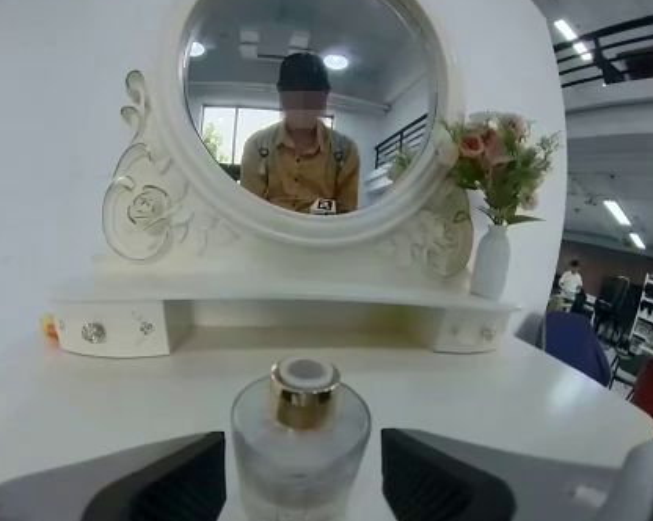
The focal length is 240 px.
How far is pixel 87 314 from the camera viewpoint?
0.192 metres

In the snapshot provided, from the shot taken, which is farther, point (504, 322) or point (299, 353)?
point (504, 322)

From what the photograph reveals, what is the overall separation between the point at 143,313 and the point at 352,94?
4.745m

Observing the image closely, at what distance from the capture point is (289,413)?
0.257 feet

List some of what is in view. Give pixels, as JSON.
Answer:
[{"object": "mirror", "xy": [306, 93]}, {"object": "counter", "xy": [76, 408]}]

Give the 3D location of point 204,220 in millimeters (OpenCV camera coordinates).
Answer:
(-179, -65, 331)

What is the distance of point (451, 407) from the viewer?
0.706 ft

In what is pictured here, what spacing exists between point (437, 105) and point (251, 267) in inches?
17.56

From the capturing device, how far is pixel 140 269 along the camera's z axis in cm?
30.5

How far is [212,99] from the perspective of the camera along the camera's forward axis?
3485 mm

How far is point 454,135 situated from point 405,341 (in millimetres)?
330

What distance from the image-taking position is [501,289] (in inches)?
14.84

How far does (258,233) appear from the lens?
0.349 meters

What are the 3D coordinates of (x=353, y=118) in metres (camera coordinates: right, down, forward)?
(0.514, -2.529, 4.067)

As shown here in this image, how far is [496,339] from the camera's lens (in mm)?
349

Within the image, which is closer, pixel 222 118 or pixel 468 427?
pixel 468 427

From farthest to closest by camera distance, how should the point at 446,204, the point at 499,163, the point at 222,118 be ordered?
1. the point at 222,118
2. the point at 446,204
3. the point at 499,163

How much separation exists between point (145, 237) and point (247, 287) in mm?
195
